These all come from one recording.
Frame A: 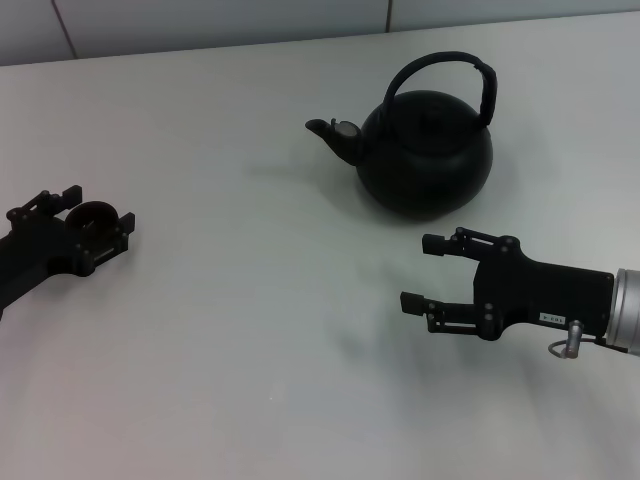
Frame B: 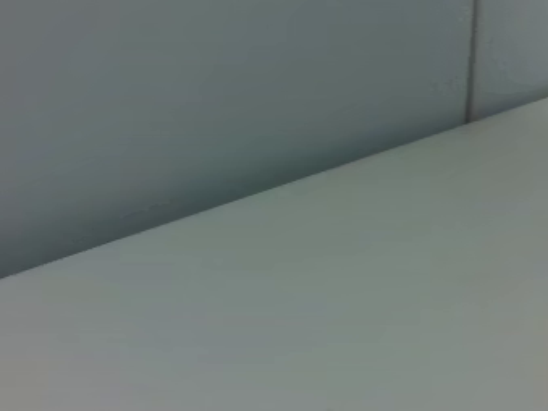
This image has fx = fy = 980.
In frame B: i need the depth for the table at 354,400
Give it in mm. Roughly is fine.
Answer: Approx. 323 mm
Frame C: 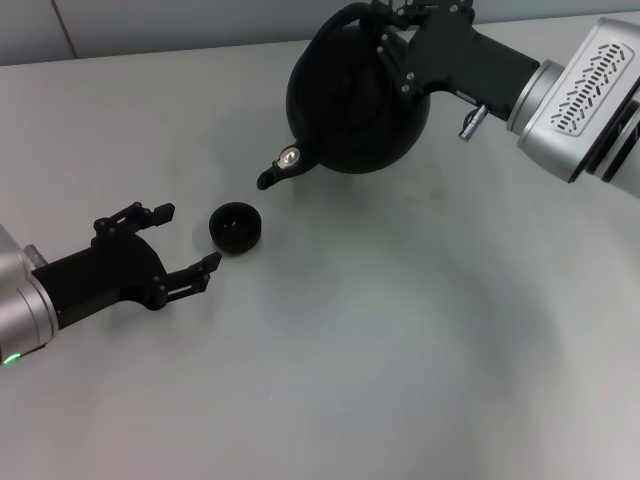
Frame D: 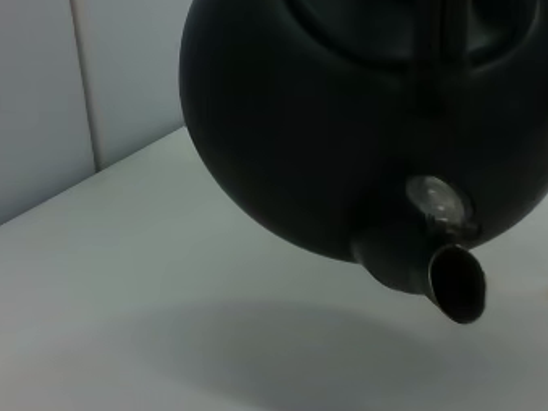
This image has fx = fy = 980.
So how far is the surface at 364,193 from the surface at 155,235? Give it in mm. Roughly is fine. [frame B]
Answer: Approx. 107 mm
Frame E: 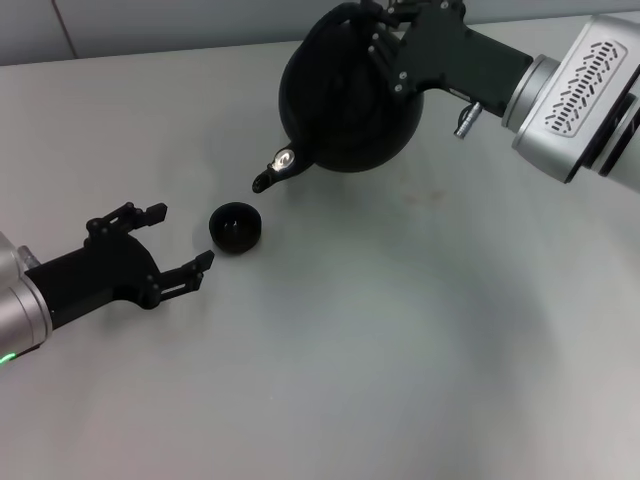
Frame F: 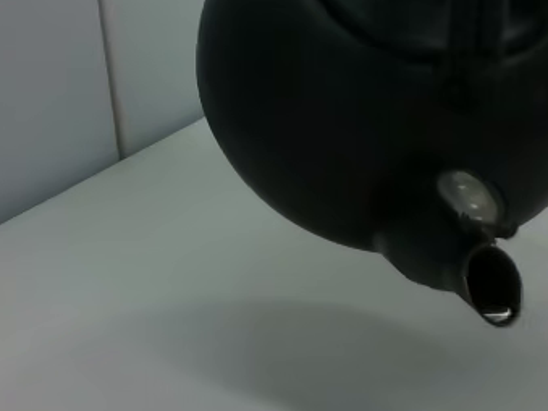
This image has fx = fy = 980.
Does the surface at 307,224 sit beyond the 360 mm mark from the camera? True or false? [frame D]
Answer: False
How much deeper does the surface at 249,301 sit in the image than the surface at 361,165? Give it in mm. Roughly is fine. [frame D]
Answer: Approx. 152 mm
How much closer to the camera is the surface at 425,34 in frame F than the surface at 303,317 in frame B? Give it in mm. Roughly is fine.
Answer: 136 mm
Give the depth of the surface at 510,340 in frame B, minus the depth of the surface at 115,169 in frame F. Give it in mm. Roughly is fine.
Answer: -186 mm
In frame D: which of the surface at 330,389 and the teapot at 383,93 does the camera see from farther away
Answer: The surface at 330,389
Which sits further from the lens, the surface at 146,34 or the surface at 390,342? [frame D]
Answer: The surface at 146,34
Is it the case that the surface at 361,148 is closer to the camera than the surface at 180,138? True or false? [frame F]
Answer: True
